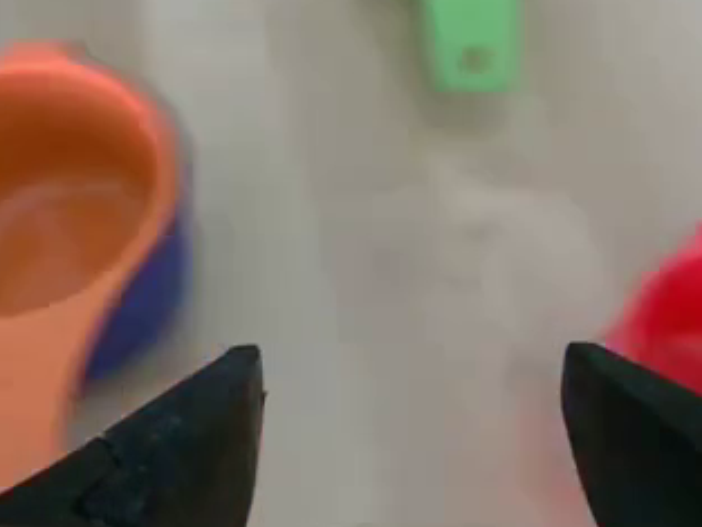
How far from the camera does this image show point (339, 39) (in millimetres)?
286

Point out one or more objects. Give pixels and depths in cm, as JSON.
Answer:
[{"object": "navy cup", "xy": [151, 297], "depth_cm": 19.8}]

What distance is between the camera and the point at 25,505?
0.060 meters

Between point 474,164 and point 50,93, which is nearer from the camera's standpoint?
point 50,93

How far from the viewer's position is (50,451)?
6.21 inches

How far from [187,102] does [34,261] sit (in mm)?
83

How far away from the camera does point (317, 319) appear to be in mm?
229

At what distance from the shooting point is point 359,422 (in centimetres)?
21.5

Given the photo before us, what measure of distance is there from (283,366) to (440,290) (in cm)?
5.7

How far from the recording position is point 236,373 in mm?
93

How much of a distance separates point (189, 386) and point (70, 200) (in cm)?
15.7

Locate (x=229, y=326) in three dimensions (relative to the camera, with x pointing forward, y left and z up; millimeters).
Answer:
(226, 38, -19)

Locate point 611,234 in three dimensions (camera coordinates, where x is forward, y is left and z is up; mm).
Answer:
(253, -90, 10)

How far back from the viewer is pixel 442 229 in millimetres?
248

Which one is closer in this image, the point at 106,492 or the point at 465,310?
the point at 106,492

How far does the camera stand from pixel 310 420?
8.42 inches

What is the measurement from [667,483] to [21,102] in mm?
189

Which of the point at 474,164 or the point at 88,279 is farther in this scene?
the point at 474,164
